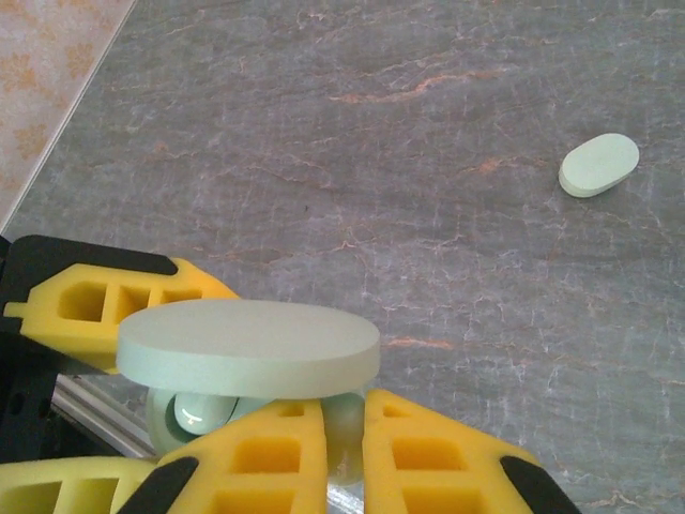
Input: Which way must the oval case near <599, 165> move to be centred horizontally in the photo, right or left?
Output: left
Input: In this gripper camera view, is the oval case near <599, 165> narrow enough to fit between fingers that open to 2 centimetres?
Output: no
